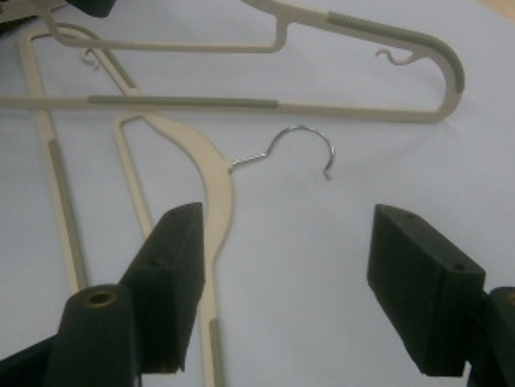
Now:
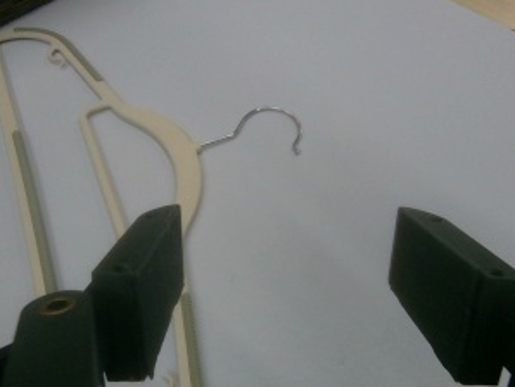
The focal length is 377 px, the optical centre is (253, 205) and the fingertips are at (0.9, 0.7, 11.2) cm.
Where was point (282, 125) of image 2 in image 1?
[315, 146]
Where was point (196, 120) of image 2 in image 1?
[229, 136]
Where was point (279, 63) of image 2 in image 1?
[314, 78]
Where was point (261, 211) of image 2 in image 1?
[290, 238]
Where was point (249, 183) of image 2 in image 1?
[279, 208]
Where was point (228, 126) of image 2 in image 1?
[261, 146]
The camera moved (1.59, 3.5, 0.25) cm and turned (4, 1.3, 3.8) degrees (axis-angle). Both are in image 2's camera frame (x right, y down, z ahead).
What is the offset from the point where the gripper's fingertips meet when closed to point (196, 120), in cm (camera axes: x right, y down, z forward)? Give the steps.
Same point in image 1: (229, 136)
Lens distortion: small
Without the rotation = (229, 136) rotated by (-4, -1.3, -3.8) degrees = (217, 165)
Shift in y = 165 - 120 = 45 px
Pixels from centre = 165 - 205 = -40 px
Depth = (focal length * move down - pixels from centre * move ahead) / shift = (377 * 3.5 - (-40) * 0.25) / 45 = (1319.5 - (-10)) / 45 = 1329.5 / 45 = 29.5 cm
Right of the camera = (x - centre x) * depth / focal length = (196 - 253) * 29.5 / 377 = -4.5 cm
Down from the camera = (y - centre y) * depth / focal length = (120 - 205) * 29.5 / 377 = -6.7 cm
Offset = (right, down, depth) - fingertips = (-4.5, -6.7, 29.5) - (0.9, 0.7, 11.2) = (-5.4, -7.4, 18.3) cm
Is that point where the fingertips would close? no
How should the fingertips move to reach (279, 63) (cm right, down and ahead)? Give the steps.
Same point in image 1: (314, 78)
Lens distortion: small
Without the rotation = (314, 78) rotated by (-4, -1.3, -3.8) degrees = (297, 104)
Shift in y = 104 - 63 = 41 px
Pixels from centre = 104 - 205 = -101 px
Depth = (focal length * move down - pixels from centre * move ahead) / shift = (377 * 3.5 - (-101) * 0.25) / 41 = (1319.5 - (-25.25)) / 41 = 1344.75 / 41 = 32.8 cm
Right of the camera = (x - centre x) * depth / focal length = (279 - 253) * 32.8 / 377 = 2.3 cm
Down from the camera = (y - centre y) * depth / focal length = (63 - 205) * 32.8 / 377 = -12.4 cm
Offset = (right, down, depth) - fingertips = (2.3, -12.4, 32.8) - (0.9, 0.7, 11.2) = (1.4, -13.1, 21.6) cm
Is that point where the fingertips would close? no
